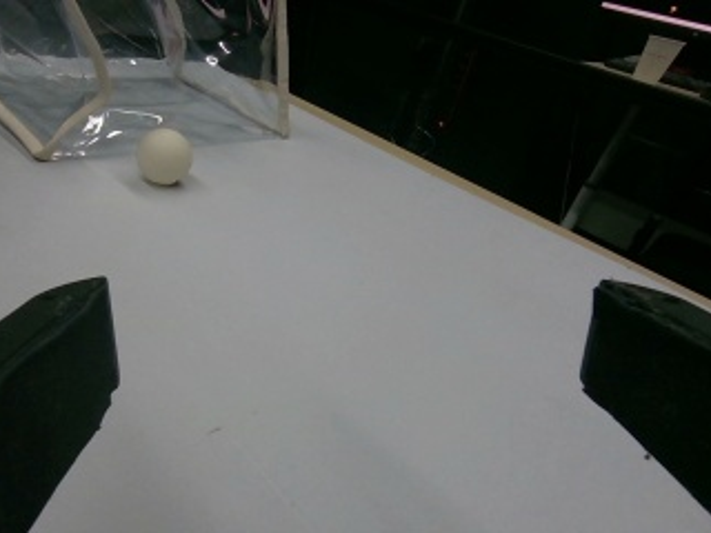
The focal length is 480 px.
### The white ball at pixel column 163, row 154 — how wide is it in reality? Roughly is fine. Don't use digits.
four centimetres

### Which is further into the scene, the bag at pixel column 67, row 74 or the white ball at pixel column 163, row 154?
the bag

